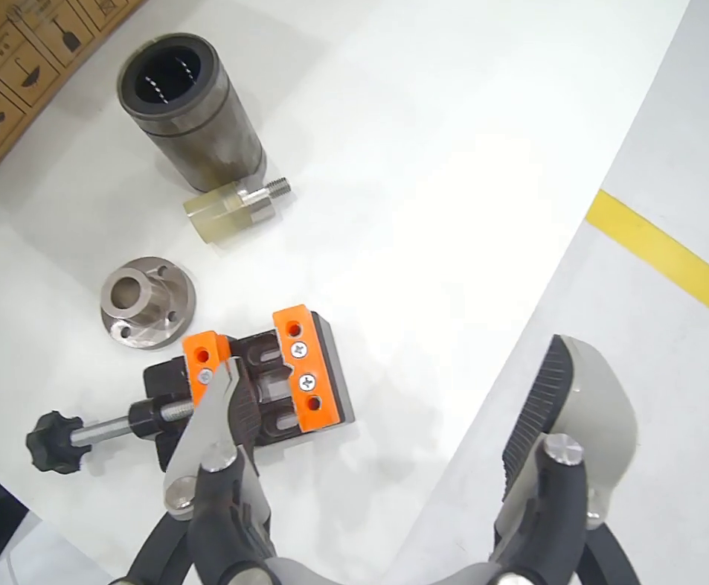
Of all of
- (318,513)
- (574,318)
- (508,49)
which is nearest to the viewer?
(318,513)

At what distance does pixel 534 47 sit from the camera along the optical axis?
0.855 ft

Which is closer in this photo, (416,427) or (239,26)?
(416,427)

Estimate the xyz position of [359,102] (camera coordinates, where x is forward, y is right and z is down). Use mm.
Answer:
(263, 4, -128)

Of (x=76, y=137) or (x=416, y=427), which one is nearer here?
(x=416, y=427)

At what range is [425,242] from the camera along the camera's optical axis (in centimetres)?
22.7

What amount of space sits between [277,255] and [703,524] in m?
1.01

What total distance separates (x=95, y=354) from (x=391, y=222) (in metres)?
0.20

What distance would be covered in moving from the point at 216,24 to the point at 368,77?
131mm

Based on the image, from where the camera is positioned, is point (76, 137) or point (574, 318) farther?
point (574, 318)

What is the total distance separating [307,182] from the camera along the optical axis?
0.25 m

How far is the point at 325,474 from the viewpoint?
195mm

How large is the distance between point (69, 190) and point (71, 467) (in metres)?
0.19

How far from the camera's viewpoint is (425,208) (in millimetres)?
234

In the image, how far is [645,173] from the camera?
2.912 feet

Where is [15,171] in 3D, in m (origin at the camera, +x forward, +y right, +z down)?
(0.284, -0.248, -0.088)

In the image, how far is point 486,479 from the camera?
2.142 ft

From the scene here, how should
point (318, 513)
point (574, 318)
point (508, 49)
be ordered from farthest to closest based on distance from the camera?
point (574, 318), point (508, 49), point (318, 513)

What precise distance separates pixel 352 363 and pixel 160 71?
0.596ft

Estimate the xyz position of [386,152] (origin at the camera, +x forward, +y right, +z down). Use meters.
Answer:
(0.249, 0.021, -0.090)

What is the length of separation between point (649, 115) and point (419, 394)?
1190mm

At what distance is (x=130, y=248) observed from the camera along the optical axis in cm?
25.3

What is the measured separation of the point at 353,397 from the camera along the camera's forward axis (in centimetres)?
20.5
